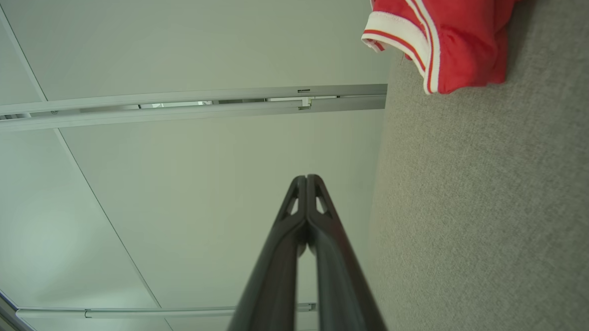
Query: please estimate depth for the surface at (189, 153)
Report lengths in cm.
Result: 69.3
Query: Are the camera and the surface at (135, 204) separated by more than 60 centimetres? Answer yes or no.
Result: yes
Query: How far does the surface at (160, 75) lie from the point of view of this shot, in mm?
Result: 592
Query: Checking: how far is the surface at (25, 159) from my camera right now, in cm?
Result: 67.6
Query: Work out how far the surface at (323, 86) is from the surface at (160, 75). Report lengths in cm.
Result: 40.1
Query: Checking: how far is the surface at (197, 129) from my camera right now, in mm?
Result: 660
